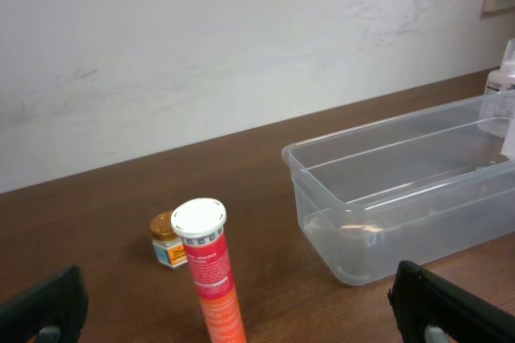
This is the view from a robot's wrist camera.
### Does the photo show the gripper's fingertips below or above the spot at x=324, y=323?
above

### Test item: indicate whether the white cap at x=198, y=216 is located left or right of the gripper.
left

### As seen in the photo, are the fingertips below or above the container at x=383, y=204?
below

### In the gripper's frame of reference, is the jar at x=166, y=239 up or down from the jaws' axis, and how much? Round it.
down: 0.14 metres

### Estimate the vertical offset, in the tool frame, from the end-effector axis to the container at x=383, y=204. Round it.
down: 0.06 metres

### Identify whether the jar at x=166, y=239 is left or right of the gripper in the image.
left

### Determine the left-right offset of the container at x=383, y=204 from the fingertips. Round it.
right: 0.11 metres

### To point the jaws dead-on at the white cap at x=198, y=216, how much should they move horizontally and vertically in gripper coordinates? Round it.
left: 0.02 metres, down: 0.03 metres

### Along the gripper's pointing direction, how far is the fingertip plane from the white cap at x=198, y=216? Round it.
0.08 metres

